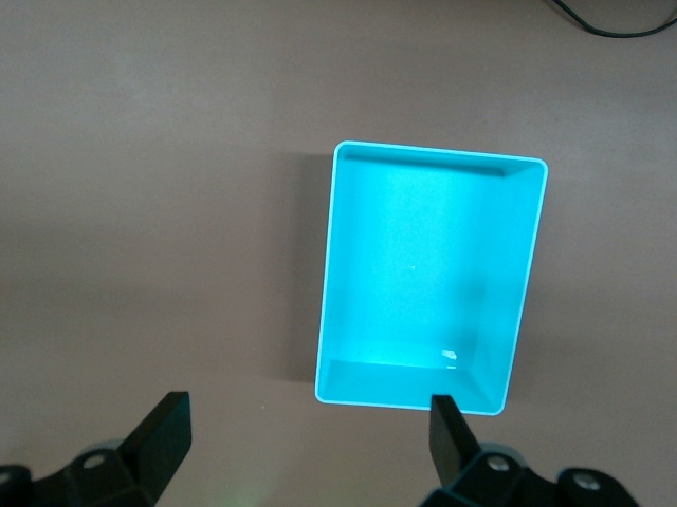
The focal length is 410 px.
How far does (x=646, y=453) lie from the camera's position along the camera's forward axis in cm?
64.1

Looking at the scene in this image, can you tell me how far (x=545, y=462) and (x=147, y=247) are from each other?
691 mm

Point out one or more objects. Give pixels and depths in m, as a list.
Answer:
- bin (349, 264): 0.581 m

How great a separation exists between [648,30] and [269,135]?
0.508 metres

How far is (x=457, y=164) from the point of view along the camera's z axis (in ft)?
1.780

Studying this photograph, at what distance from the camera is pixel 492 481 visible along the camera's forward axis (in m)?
0.098

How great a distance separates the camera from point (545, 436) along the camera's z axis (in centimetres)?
63.5

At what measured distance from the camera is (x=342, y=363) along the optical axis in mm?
603

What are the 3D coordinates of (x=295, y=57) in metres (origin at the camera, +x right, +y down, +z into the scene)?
(-0.059, -0.257, 0.529)

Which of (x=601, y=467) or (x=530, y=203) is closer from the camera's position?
(x=530, y=203)

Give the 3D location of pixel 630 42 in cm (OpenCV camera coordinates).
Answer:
(37.5, -27.5, 52.5)

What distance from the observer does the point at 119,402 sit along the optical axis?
24.61 inches

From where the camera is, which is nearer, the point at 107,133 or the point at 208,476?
the point at 107,133

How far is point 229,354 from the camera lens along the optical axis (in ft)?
1.999

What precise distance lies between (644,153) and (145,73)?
67.7 cm

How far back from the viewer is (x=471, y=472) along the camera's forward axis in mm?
103

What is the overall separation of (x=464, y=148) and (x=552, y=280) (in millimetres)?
230

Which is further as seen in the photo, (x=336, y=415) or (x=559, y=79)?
(x=336, y=415)
